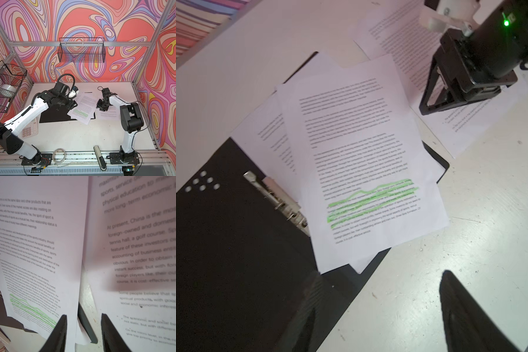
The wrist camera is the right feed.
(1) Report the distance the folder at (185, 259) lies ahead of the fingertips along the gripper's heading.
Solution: ~15.1 cm
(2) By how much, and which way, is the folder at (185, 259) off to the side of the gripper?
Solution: left 28.3 cm
